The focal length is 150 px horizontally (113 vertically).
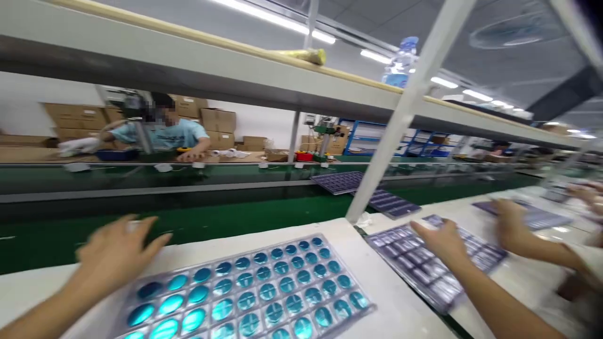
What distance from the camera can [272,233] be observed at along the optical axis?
407 millimetres

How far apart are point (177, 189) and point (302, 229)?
84.4 centimetres

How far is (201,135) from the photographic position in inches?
45.45

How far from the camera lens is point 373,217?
527 millimetres

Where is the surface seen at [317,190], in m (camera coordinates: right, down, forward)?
(0.079, 0.137, 0.732)

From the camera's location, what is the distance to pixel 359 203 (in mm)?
449

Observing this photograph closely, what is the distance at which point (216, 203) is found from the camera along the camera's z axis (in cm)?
94.7

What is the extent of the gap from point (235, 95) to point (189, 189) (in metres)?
0.735

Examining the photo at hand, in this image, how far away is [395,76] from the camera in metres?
0.378

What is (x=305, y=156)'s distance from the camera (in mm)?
1120

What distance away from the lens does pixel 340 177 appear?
84.4 cm

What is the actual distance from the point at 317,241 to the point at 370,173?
28.3 cm

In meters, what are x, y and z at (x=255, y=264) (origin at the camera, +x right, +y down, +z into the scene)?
(-0.099, 0.272, 0.319)

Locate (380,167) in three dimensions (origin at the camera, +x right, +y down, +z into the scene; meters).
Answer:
(0.208, -0.009, 0.386)

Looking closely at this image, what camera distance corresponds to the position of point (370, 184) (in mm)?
413
